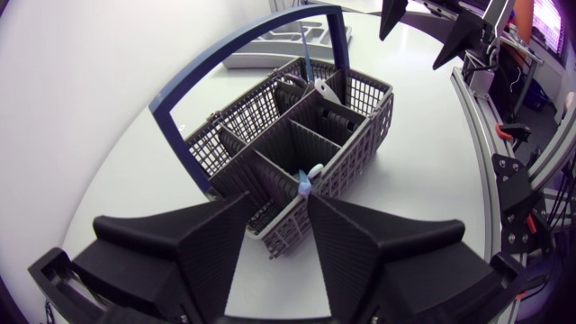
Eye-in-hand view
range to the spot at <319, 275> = 20.3 centimeters
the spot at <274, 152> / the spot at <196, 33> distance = 77.1 centimeters
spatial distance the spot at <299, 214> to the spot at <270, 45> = 50.0 centimeters
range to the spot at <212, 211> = 6.8 centimeters
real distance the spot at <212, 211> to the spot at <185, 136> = 39.3 centimeters
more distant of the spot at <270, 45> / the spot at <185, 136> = The spot at <270, 45>
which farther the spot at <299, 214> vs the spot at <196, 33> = The spot at <196, 33>
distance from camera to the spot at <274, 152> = 23.1 centimeters
